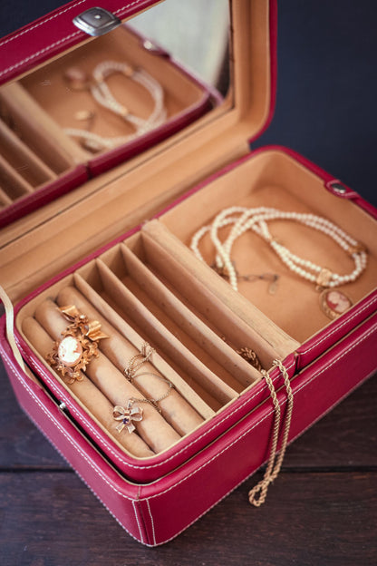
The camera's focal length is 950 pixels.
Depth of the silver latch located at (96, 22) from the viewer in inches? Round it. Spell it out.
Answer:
twenty-one inches
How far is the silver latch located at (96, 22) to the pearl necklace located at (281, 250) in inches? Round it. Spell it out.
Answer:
eight inches
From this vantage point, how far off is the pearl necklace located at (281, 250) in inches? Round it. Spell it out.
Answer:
twenty-six inches
